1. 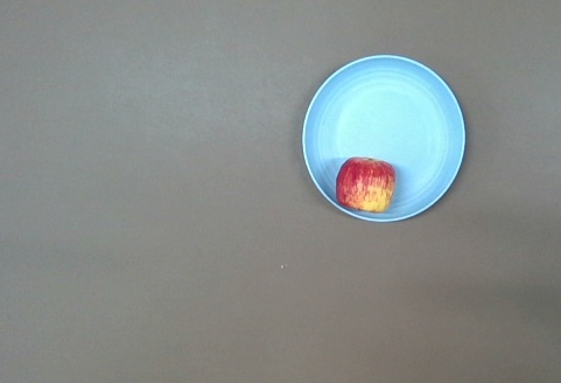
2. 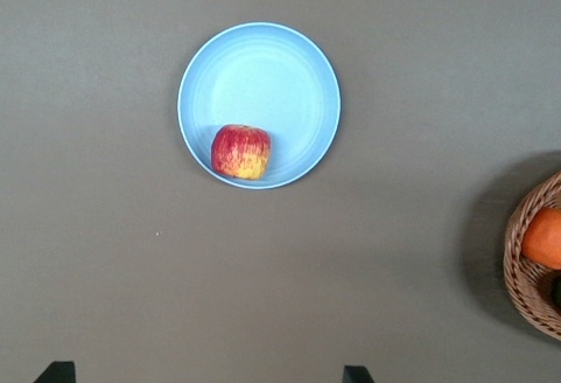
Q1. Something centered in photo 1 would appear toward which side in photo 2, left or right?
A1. Left

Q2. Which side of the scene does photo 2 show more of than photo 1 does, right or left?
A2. Right

